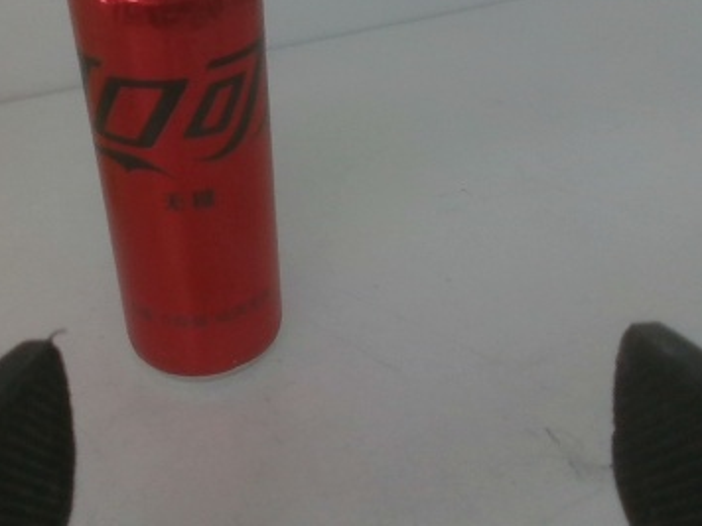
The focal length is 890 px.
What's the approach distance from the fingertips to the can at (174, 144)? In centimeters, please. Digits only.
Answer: 14.4
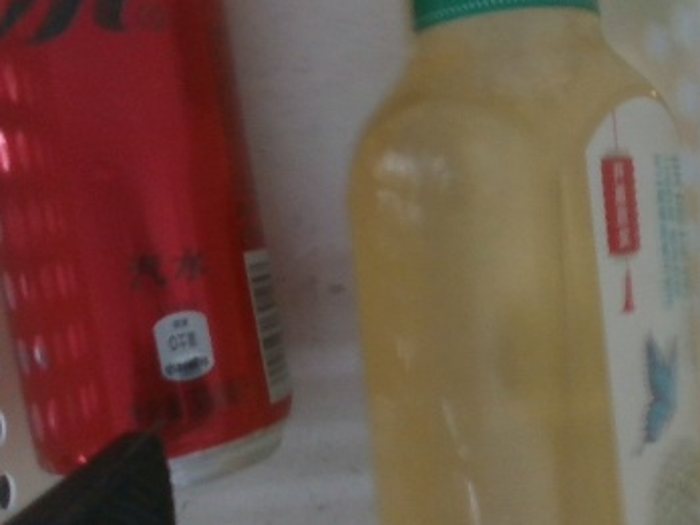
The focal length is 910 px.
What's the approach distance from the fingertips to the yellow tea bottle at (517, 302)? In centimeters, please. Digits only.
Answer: 4.6
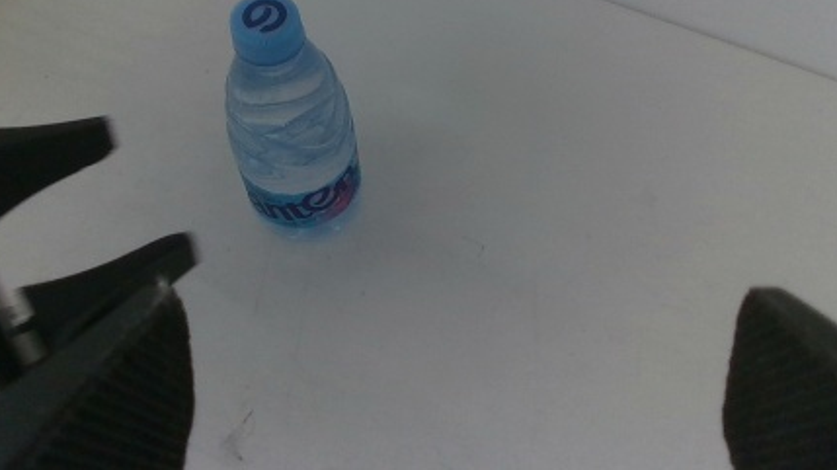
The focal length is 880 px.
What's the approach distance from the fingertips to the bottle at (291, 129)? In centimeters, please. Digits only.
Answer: 30.3
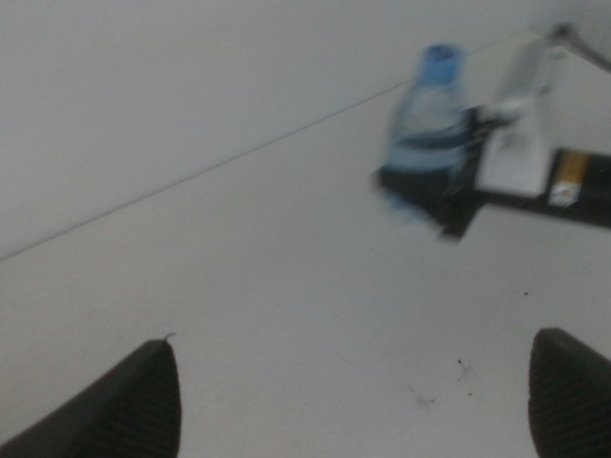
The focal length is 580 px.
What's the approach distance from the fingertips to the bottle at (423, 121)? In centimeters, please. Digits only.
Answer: 32.2
